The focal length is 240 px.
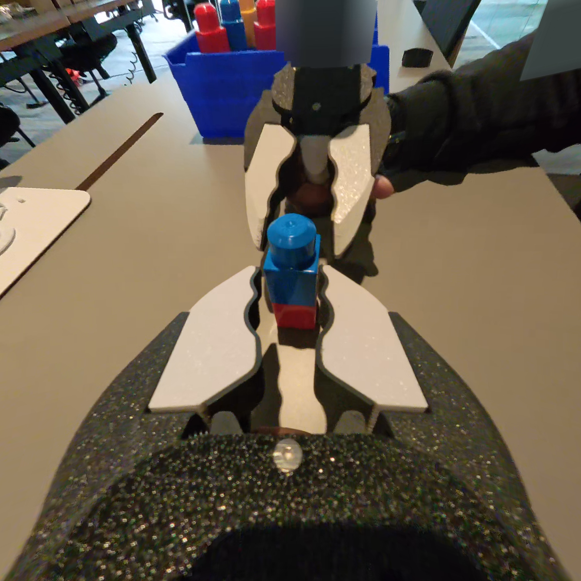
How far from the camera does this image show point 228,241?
26.3cm

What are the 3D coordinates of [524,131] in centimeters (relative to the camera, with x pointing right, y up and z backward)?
(25.8, 17.6, -26.9)

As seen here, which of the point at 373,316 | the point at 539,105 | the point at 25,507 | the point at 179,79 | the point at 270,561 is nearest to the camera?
the point at 270,561

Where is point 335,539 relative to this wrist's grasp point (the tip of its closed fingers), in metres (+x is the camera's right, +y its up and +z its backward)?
(0.007, -0.050, 0.104)

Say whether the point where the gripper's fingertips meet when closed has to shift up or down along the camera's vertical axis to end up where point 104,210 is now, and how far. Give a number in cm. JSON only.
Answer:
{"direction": "up", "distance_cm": 9.1}

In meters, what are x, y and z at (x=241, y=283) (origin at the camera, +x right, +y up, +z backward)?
(-0.023, 0.003, -0.111)

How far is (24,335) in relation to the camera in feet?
0.697

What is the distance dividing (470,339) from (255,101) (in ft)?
1.261

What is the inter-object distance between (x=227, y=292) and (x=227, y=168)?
300mm

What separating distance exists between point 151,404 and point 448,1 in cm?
120.8

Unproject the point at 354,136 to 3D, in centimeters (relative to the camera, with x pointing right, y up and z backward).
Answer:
(4.4, 10.5, -16.6)

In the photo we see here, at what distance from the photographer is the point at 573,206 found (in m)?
0.334

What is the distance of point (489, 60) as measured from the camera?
0.825 feet

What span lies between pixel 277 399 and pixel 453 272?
0.623ft

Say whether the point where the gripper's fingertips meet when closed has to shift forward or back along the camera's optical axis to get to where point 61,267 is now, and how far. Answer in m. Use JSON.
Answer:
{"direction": "forward", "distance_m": 0.112}

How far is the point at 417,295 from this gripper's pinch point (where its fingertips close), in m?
0.130

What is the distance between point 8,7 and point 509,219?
2631 millimetres

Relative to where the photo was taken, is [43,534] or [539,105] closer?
[43,534]

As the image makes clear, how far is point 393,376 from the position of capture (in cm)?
7.2

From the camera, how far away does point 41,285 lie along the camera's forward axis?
0.243 m

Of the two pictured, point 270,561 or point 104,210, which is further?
point 104,210

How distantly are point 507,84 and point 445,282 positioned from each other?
22.1 centimetres

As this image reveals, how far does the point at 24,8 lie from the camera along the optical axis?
1.490 metres

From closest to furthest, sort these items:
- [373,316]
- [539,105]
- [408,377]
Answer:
[408,377], [373,316], [539,105]

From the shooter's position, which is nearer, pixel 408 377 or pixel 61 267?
pixel 408 377

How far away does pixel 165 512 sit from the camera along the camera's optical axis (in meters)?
0.042

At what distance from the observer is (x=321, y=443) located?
0.052 m
